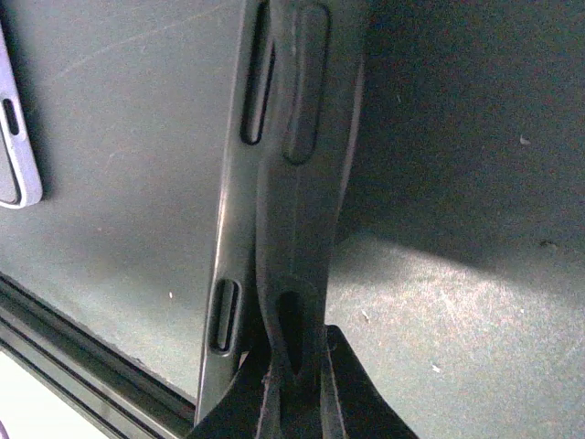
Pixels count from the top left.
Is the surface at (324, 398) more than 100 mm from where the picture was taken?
No.
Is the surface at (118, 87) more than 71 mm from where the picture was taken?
Yes.
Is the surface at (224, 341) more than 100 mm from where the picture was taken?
No.
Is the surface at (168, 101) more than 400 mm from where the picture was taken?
No.
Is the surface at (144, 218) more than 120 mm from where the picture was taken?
Yes.
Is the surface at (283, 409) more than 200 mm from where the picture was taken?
No.
